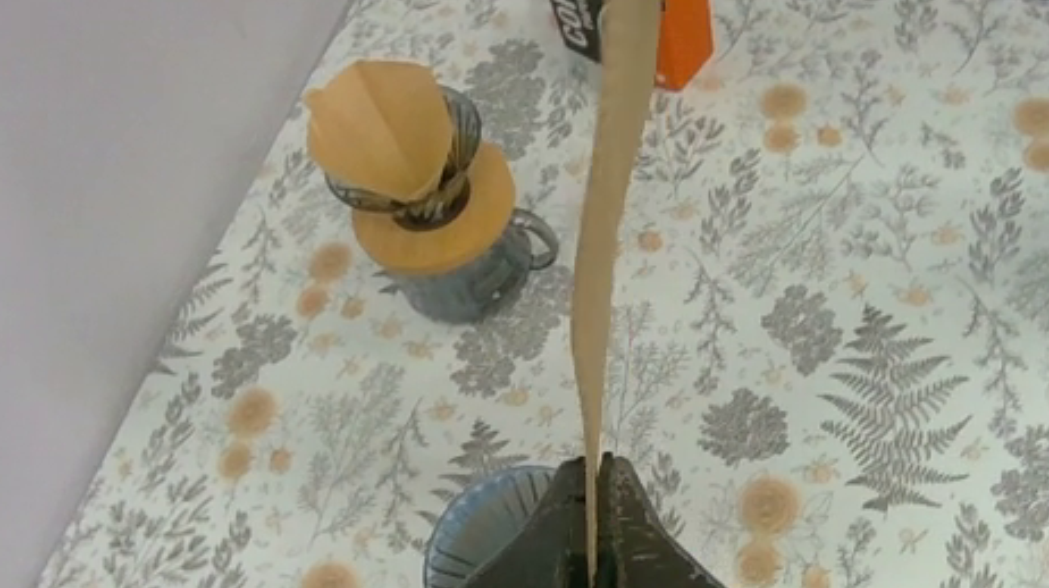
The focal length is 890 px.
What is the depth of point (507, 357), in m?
0.690
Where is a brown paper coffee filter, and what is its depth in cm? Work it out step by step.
Pixel: (378, 116)
Endpoints: (378, 62), (378, 191)
Span in the image = 191 - 62 = 129 px
Real span ≈ 8.6 cm
Distance = focal length * real span / span in the image = 890 * 8.6 / 129 = 59.3 cm
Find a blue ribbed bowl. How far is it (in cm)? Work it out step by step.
Pixel: (484, 518)
Endpoints: (422, 581), (538, 466)
Span in the image = sqrt((538 - 422)^2 + (581 - 466)^2) = 163 px
Real span ≈ 7.8 cm
Distance = focal length * real span / span in the image = 890 * 7.8 / 163 = 42.6 cm
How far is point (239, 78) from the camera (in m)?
0.813
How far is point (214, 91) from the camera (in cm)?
78.7
